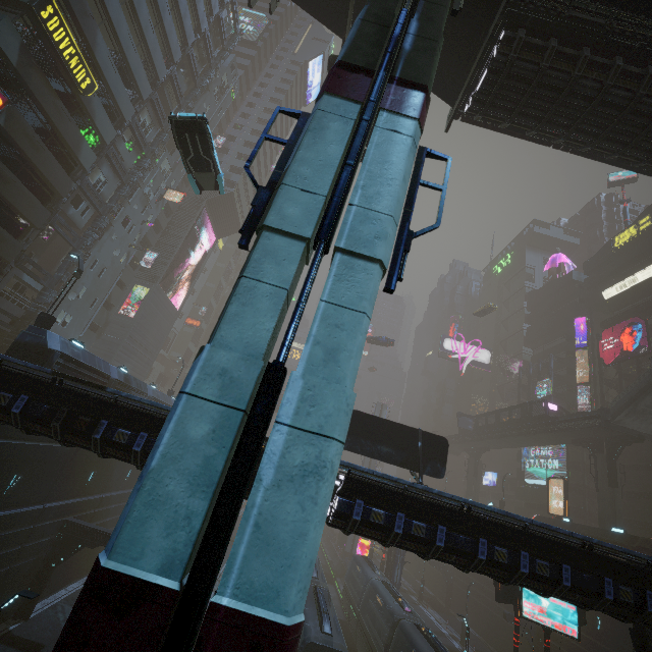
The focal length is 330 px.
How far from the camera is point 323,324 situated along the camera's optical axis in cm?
452

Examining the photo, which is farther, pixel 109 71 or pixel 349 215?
pixel 109 71

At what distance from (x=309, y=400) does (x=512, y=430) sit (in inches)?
1963

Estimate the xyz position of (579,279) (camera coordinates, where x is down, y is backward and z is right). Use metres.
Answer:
(-8.10, -56.94, 44.22)

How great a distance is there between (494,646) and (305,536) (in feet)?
163

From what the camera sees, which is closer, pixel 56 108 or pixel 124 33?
pixel 56 108

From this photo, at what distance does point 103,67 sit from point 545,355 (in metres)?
71.0

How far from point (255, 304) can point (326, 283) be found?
1.07 m

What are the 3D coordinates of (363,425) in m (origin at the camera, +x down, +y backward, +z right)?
(5.08, -16.69, 1.90)

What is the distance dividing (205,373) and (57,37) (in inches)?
1137

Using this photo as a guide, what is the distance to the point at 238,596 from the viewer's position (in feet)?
10.6

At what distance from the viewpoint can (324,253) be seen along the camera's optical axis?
5.14m

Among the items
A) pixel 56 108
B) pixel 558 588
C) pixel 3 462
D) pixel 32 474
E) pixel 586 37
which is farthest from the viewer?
pixel 56 108

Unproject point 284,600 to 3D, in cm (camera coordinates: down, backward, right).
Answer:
(275, -326, -41)

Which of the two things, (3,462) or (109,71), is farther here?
(109,71)

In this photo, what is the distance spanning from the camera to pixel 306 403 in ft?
13.2

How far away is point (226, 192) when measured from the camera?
49000 millimetres

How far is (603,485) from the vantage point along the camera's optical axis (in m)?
32.2

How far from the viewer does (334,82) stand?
21.3 ft

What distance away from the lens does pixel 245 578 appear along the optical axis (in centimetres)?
330

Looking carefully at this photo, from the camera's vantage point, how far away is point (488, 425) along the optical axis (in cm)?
5062

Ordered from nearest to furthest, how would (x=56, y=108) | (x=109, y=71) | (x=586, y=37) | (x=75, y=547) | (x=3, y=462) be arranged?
(x=586, y=37) → (x=3, y=462) → (x=75, y=547) → (x=56, y=108) → (x=109, y=71)

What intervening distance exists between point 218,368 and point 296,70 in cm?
7610
